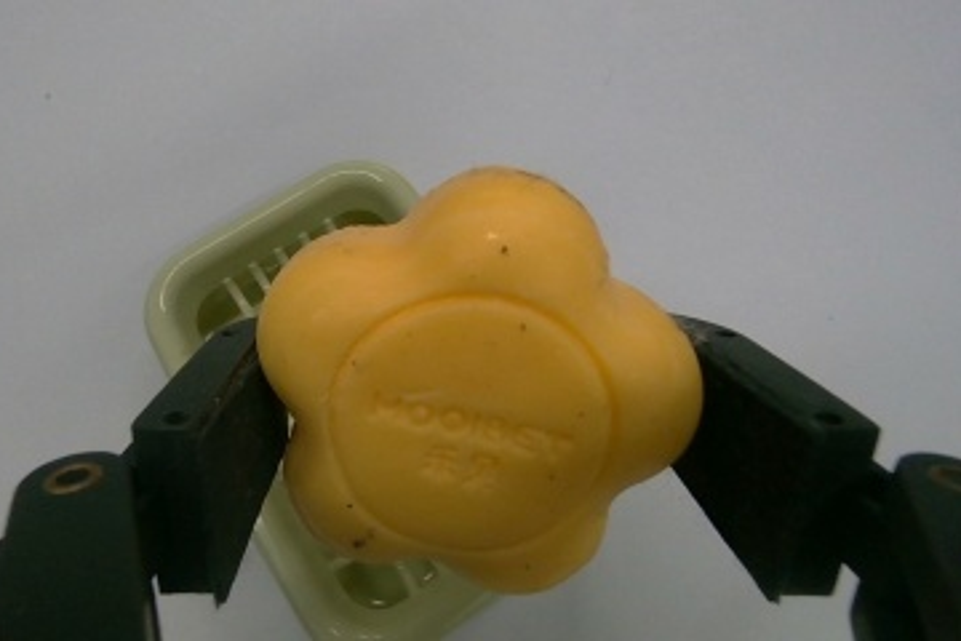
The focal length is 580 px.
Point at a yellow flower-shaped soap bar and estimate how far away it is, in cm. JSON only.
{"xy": [484, 375], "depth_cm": 6.9}
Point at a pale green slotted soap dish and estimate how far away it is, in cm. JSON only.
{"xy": [407, 599], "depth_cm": 13.8}
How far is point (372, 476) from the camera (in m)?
0.07
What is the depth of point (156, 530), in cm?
6.8
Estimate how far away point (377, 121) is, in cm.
21.2
